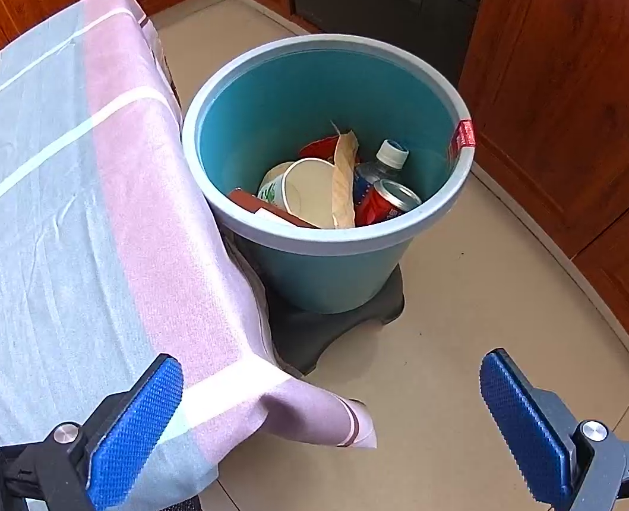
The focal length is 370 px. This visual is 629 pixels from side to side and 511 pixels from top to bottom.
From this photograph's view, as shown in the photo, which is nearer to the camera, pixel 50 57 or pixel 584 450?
pixel 584 450

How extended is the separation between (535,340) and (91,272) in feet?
2.291

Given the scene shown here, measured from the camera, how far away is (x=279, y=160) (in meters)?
0.441

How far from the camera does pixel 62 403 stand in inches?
5.31

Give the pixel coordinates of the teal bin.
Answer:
(313, 275)

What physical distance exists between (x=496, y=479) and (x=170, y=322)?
0.625 meters

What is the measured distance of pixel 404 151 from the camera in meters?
0.364

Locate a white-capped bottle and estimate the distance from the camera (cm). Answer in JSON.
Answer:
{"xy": [386, 157], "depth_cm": 36.7}

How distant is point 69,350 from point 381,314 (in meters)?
0.494

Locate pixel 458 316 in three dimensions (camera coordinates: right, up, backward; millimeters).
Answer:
(263, -113, -627)

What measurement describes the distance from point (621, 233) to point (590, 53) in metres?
0.282

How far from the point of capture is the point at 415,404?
1.868 feet

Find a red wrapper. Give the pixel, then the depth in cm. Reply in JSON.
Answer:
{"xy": [322, 148], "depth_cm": 43.4}

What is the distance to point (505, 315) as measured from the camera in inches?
24.32

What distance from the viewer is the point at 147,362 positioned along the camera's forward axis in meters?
0.143

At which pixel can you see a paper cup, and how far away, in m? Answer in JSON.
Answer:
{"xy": [304, 189], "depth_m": 0.321}

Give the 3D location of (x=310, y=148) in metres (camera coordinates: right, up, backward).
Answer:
(-0.005, 0.132, -0.439)

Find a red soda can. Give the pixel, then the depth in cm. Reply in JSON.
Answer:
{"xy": [386, 204], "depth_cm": 32.7}

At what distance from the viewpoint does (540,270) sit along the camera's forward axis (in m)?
0.647

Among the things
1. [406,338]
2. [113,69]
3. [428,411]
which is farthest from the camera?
[406,338]

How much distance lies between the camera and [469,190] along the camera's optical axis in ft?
2.416

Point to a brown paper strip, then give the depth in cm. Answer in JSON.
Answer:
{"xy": [344, 183], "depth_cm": 32.7}

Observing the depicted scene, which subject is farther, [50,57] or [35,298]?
[50,57]
